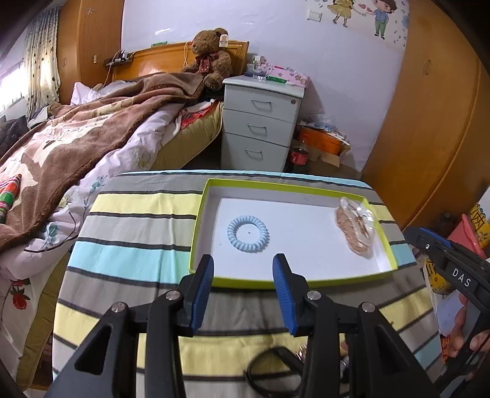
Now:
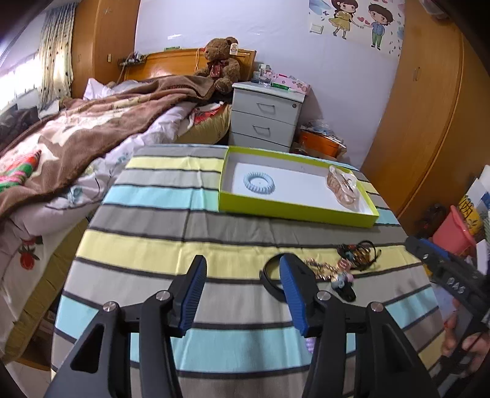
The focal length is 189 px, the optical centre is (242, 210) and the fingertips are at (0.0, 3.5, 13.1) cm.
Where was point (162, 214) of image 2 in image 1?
[128, 289]
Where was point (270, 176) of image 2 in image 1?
[263, 222]
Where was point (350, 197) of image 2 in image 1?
[365, 245]
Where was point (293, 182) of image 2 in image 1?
[293, 224]
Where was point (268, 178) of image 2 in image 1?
[260, 225]
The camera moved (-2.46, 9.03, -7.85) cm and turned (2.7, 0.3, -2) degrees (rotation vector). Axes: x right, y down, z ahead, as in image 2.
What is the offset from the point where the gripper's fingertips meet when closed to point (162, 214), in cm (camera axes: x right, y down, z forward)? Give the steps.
Same point in image 1: (128, 289)
Lens distortion: too large to triangulate
Depth by eye ≈ 24.8 cm
Right of the camera ≈ -11.2 cm
Down from the camera ≈ 0.6 cm
From the fingertips = (right, down, depth) - fingertips = (-11.2, 0.6, 24.8) - (0.0, 3.5, 13.1) = (-11.2, -2.9, 11.7) cm
If I closed now, would that point be between the fingertips? no
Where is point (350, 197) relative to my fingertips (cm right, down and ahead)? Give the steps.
Same point in image 1: (365, 245)
Lens distortion: too large to triangulate
Depth by eye ≈ 29.9 cm
Right of the camera ≈ 19.6 cm
Down from the camera ≈ -2.4 cm
From the fingertips = (right, down, depth) - fingertips = (19.6, -2.4, 29.9) - (0.0, 3.5, 13.1) = (19.6, -5.9, 16.8) cm
If I closed now, would that point be between the fingertips? no
